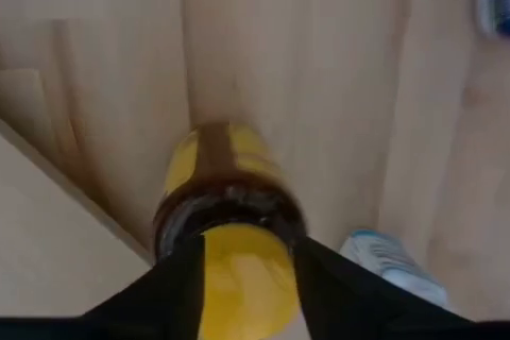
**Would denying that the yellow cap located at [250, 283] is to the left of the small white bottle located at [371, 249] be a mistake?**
yes

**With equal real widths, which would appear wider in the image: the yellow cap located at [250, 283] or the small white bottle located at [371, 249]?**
the yellow cap

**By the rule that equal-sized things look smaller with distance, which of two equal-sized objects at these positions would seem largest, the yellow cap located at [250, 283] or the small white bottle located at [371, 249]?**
the yellow cap

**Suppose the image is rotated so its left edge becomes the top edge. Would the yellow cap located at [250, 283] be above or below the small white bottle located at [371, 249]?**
above

